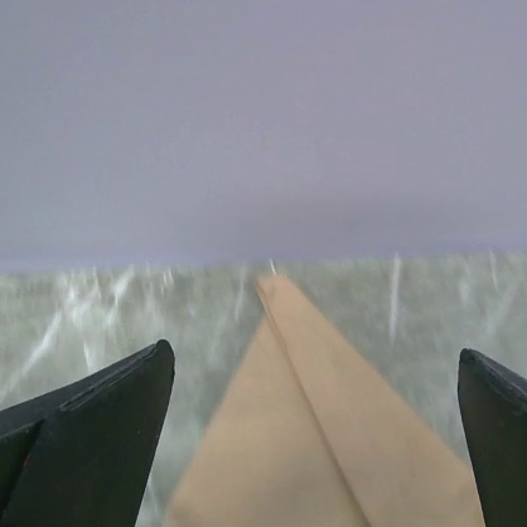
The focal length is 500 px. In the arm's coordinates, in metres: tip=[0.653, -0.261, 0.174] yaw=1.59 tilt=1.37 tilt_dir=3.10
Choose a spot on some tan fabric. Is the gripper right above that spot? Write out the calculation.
Tan fabric: at (317, 492)
Where the gripper would land: (245, 447)
Gap right in the image ≈ 0.042 m
Gap up in the image ≈ -0.022 m
Image right, in the arm's axes = (cos(yaw), sin(yaw)) = (cos(1.59), sin(1.59)) = (-0.019, 1.000)
Image up, in the arm's axes = (-sin(yaw), cos(yaw)) = (-1.000, -0.019)
Move = gap right × image right + gap up × image up = 0.042 × (-0.019, 1.000) + (-0.022) × (-1.000, -0.019) = (0.021, 0.042) m
Target = tip + move = (0.653, -0.261) + (0.021, 0.042) = (0.674, -0.219) m
Length of the move = √(0.021² + 0.042²) = 0.047 m
Lined up (within 0.02 m)? 0.047 ≥ 0.02, so no
